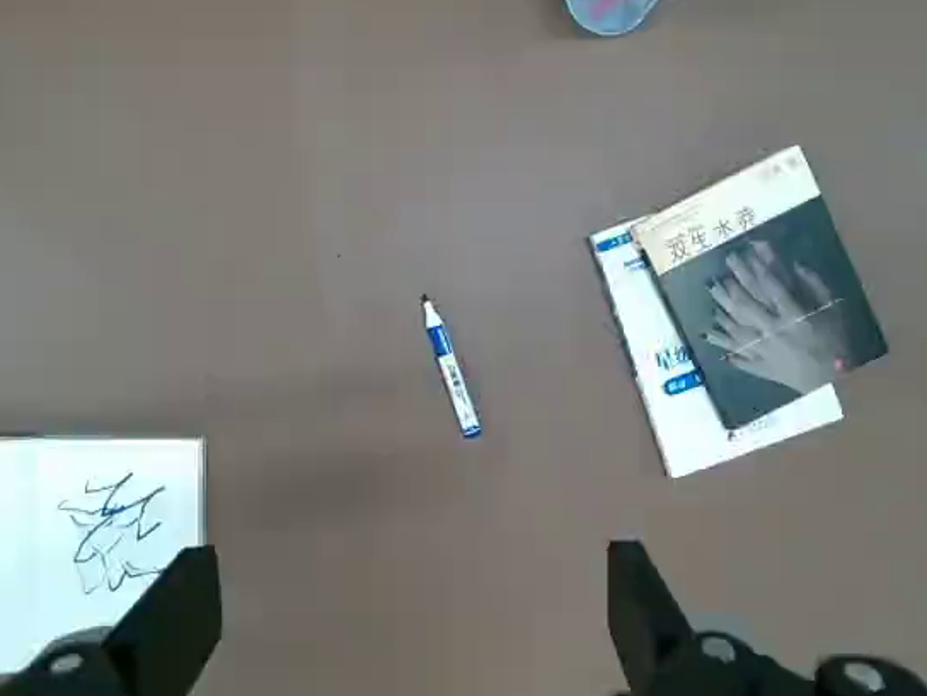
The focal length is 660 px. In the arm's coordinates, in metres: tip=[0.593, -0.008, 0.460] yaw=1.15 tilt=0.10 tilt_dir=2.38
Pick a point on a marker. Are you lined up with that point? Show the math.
Marker: pixel (454, 367)
Spot straight below the gripper: (431, 365)
Offset right in the image ≈ 0.021 m
Offset up in the image ≈ 0.000 m
Image right, in the arm's axes = (cos(yaw), sin(yaw)) = (cos(1.15), sin(1.15)) = (0.408, 0.913)
Image up, in the arm's axes = (-sin(yaw), cos(yaw)) = (-0.913, 0.408)
Move = offset right · image right + offset up · image up = 0.021 · (0.408, 0.913) + 0.000 · (-0.913, 0.408) = (0.009, 0.019) m
Goal = tip + move = (0.593, -0.008) + (0.009, 0.019) = (0.602, 0.011) m
Distance to move = √(0.009² + 0.019²) = 0.021 m
Lined up (within 0.02 m)? 0.021 ≥ 0.02, so no
